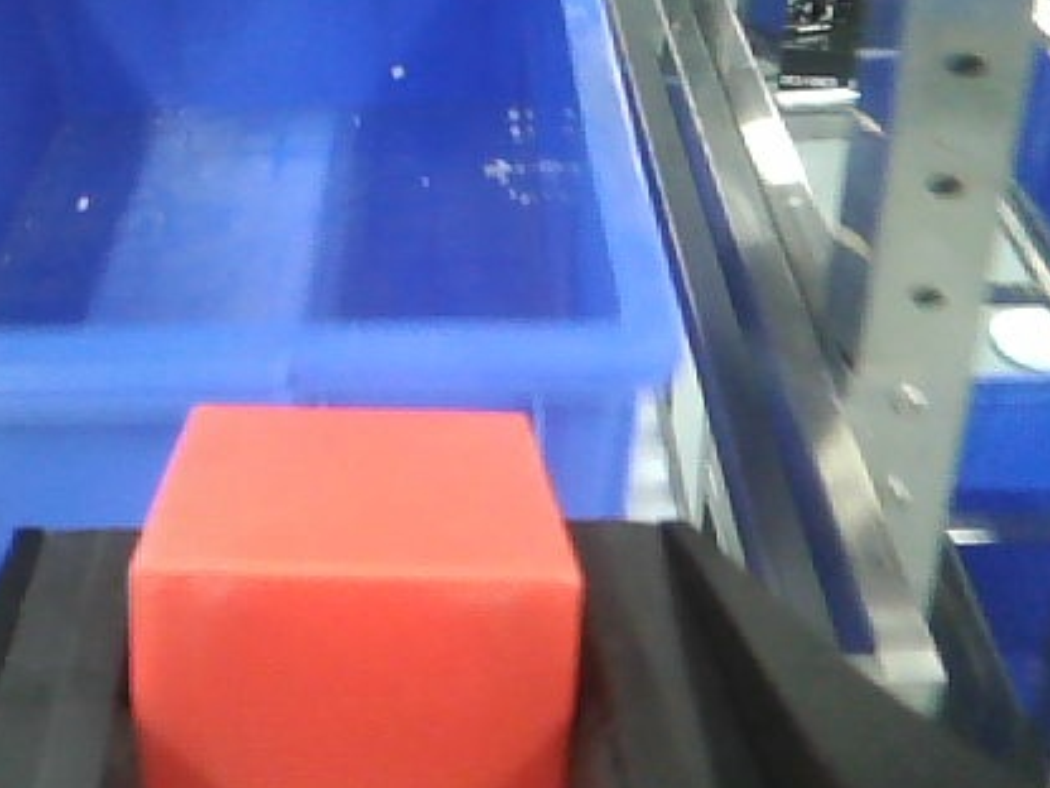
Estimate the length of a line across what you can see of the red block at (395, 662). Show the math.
True size ~ 3.3 cm
Endpoints: (129, 662), (579, 662)
Size in pixels = 579 - 129 = 450 px
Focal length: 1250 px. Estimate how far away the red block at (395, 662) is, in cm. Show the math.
Depth = focal length * true size / size in pixels = 1250 * 3.3 / 450 = 9.2 cm
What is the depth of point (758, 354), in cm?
60.5
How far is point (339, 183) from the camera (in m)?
0.746
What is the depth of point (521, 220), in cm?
70.3
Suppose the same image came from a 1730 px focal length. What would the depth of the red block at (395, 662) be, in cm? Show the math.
Depth = focal length * true size / size in pixels = 1730 * 3.3 / 450 = 12.7 cm
